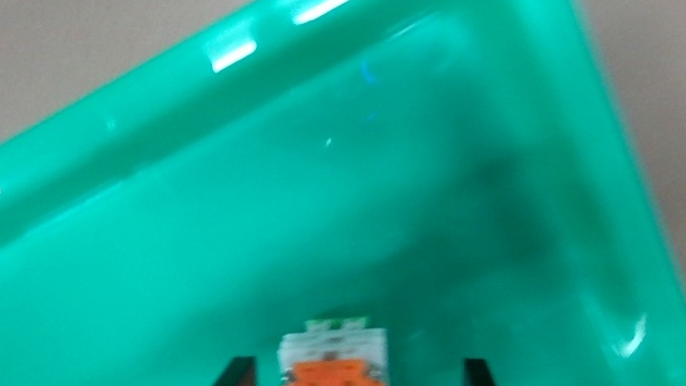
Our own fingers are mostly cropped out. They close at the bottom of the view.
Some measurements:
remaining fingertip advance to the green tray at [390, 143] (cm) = 1.1
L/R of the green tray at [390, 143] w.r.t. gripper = right
